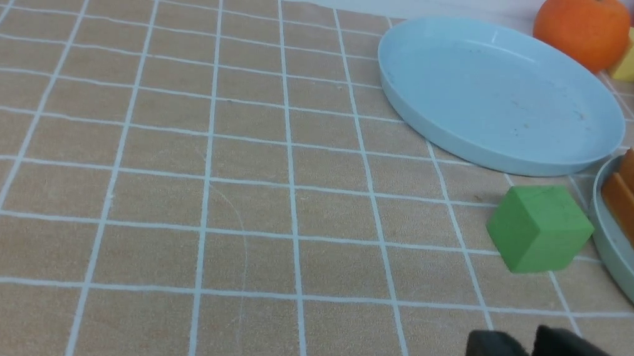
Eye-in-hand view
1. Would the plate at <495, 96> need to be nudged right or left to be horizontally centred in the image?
left
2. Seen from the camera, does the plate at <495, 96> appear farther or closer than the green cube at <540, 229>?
farther
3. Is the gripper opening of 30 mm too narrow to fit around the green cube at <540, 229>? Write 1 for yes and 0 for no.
1
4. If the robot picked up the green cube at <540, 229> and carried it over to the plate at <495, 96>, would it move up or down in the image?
up
